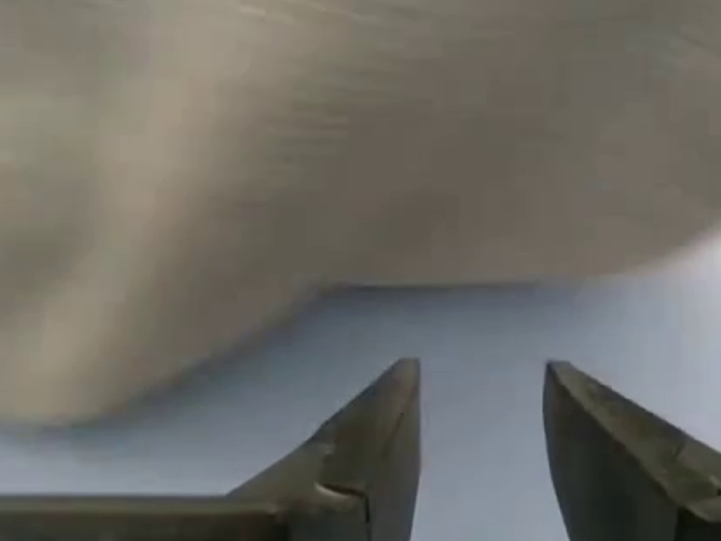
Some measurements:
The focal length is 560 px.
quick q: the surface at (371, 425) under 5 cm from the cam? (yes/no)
no

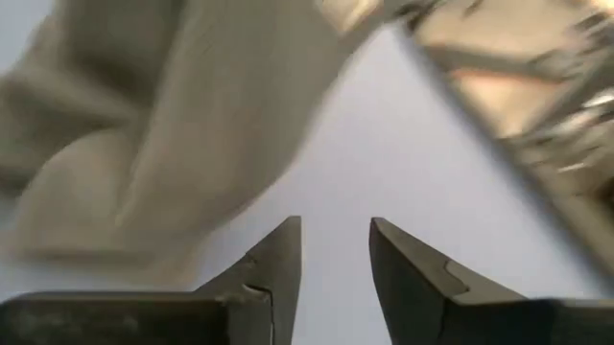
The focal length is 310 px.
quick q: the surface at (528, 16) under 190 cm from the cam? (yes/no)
no

